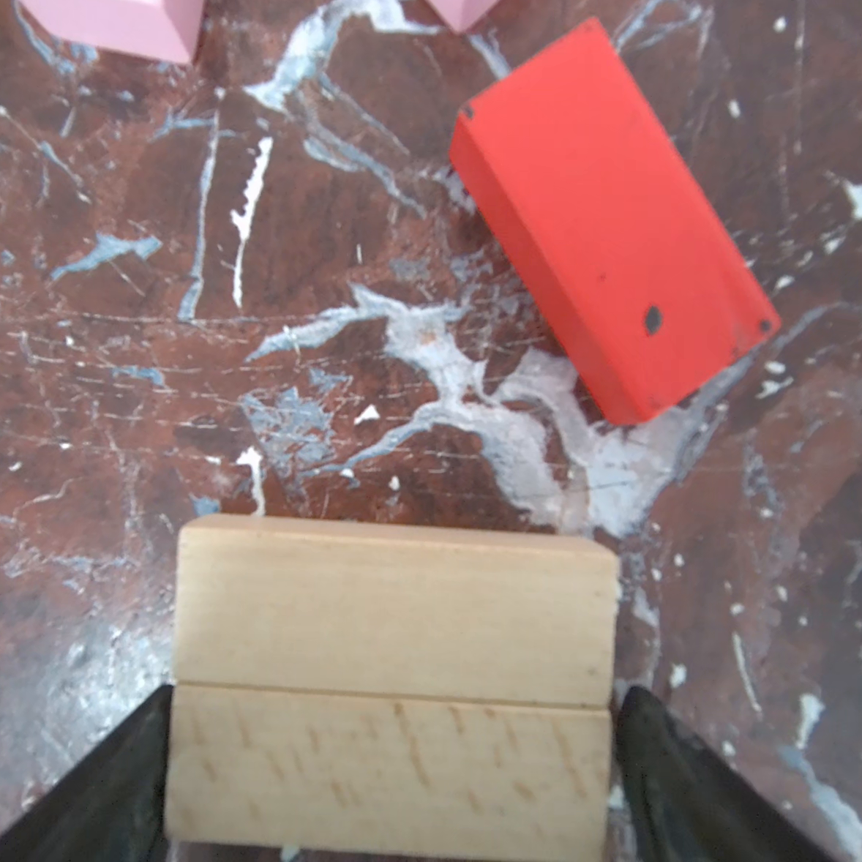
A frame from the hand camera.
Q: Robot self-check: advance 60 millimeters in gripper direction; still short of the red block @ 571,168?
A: No
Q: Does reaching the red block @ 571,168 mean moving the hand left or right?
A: right
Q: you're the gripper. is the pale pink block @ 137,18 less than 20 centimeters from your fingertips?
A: Yes
